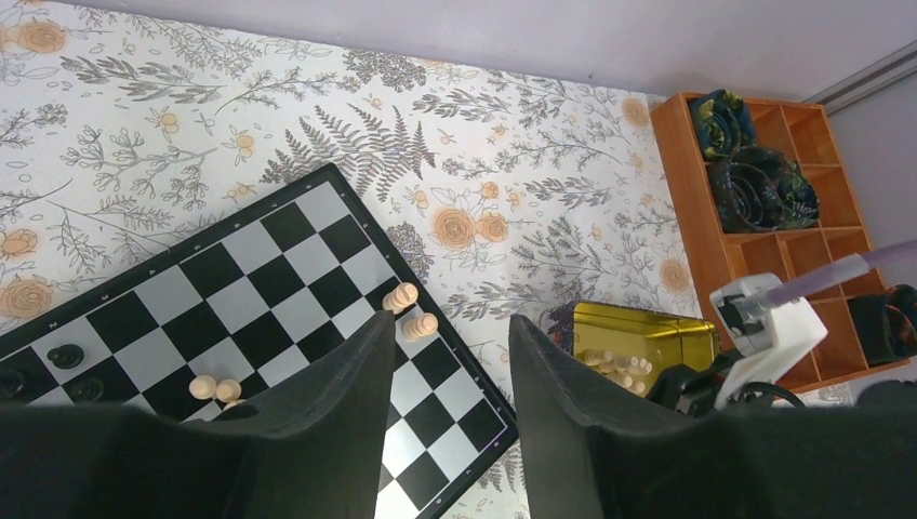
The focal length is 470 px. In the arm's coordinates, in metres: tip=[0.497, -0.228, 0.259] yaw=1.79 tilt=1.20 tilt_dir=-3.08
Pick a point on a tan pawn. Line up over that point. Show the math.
Tan pawn: at (422, 324)
Going straight down, the gripper lands at: (345, 372)
Error right in the image ≈ 0.044 m
Error up in the image ≈ 0.031 m
Image right, in the arm's axes = (cos(yaw), sin(yaw)) = (cos(1.79), sin(1.79)) = (-0.217, 0.976)
Image up, in the arm's axes = (-sin(yaw), cos(yaw)) = (-0.976, -0.217)
Move = error right * image right + error up * image up = 0.044 * (-0.217, 0.976) + 0.031 * (-0.976, -0.217) = (-0.040, 0.036) m
Goal = tip + move = (0.497, -0.228) + (-0.040, 0.036) = (0.457, -0.192) m
Length of the move = sqrt((-0.040)^2 + 0.036^2) = 0.054 m
Lined up to begin with (within 0.02 m)? 0.054 >= 0.02, so no
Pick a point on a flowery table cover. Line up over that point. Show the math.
Flowery table cover: at (170, 116)
Going straight down, the gripper lands at: (345, 372)
Error right in the image ≈ -0.154 m
Error up in the image ≈ 0.197 m
Image right, in the arm's axes = (cos(yaw), sin(yaw)) = (cos(1.79), sin(1.79)) = (-0.217, 0.976)
Image up, in the arm's axes = (-sin(yaw), cos(yaw)) = (-0.976, -0.217)
Move = error right * image right + error up * image up = -0.154 * (-0.217, 0.976) + 0.197 * (-0.976, -0.217) = (-0.159, -0.193) m
Goal = tip + move = (0.497, -0.228) + (-0.159, -0.193) = (0.338, -0.421) m
Length of the move = sqrt((-0.159)^2 + (-0.193)^2) = 0.250 m
Lined up to begin with (within 0.02 m)? 0.250 >= 0.02, so no
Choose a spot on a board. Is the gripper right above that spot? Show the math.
Board: at (234, 308)
Going straight down, the gripper lands at: (345, 372)
Error right in the image ≈ -0.086 m
Error up in the image ≈ 0.043 m
Image right, in the arm's axes = (cos(yaw), sin(yaw)) = (cos(1.79), sin(1.79)) = (-0.217, 0.976)
Image up, in the arm's axes = (-sin(yaw), cos(yaw)) = (-0.976, -0.217)
Move = error right * image right + error up * image up = -0.086 * (-0.217, 0.976) + 0.043 * (-0.976, -0.217) = (-0.023, -0.093) m
Goal = tip + move = (0.497, -0.228) + (-0.023, -0.093) = (0.474, -0.321) m
Length of the move = sqrt((-0.023)^2 + (-0.093)^2) = 0.096 m
Lined up (within 0.02 m)? 0.096 >= 0.02, so no
